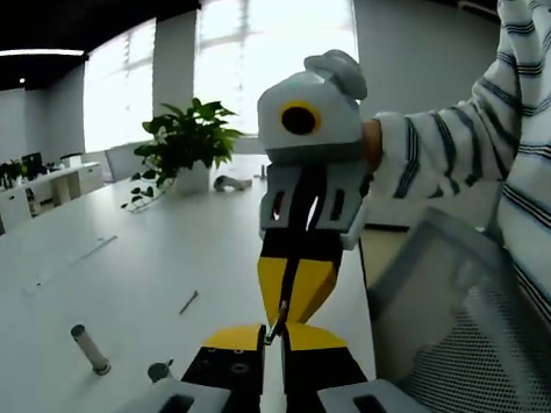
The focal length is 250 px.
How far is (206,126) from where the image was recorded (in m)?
0.837

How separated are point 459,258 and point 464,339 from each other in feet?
0.305

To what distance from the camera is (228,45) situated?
2276mm

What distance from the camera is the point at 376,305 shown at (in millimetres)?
334

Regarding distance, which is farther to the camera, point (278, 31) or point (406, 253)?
point (278, 31)

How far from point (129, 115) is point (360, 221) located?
3674mm

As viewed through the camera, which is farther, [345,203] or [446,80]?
[446,80]

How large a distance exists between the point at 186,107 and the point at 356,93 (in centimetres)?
281.5

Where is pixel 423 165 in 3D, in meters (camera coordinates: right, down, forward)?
(0.159, -0.045, 0.228)

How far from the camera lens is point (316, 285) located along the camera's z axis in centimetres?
13.4

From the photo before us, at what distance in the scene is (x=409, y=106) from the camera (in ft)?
6.565

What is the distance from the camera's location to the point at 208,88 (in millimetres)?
2476

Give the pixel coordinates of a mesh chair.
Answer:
(473, 363)

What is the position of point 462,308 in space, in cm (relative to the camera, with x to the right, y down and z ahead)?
(20.4, 10.8, 19.3)

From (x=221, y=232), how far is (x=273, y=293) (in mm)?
437

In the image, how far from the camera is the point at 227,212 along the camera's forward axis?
689 mm

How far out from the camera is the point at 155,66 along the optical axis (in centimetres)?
245.6

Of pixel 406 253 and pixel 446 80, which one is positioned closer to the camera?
pixel 406 253
